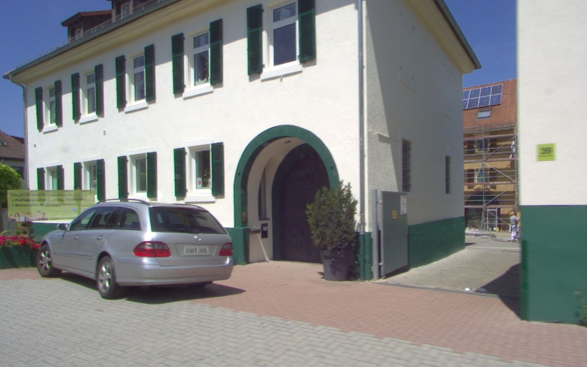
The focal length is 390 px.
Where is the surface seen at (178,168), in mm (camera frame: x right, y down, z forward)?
(-3799, -481, 12939)

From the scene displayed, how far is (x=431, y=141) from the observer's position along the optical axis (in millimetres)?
13783

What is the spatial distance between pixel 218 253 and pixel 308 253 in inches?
256

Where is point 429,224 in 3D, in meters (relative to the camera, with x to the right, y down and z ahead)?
(4.64, 1.34, 13.01)

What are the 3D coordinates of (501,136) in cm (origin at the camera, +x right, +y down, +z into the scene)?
(1824, -398, 3374)

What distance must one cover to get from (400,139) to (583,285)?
22.9 feet

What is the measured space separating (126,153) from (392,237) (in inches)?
412

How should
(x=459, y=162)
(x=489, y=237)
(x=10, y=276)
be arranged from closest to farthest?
(x=10, y=276) < (x=459, y=162) < (x=489, y=237)

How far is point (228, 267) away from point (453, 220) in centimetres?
1269

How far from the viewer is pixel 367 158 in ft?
30.4

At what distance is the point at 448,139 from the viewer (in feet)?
51.6

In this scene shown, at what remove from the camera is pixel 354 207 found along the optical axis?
345 inches

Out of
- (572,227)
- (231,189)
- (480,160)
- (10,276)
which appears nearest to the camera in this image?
(572,227)

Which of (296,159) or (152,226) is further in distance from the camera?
(296,159)

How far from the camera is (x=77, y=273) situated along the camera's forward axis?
6.77 metres

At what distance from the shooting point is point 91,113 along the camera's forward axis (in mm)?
16661

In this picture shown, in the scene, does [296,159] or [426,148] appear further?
[426,148]

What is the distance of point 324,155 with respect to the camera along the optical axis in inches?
390

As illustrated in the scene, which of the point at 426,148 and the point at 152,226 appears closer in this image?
the point at 152,226

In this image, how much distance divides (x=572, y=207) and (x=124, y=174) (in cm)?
1410

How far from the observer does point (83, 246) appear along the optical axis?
6525 mm

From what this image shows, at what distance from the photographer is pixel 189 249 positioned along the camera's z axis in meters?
5.76

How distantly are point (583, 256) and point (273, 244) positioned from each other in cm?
922
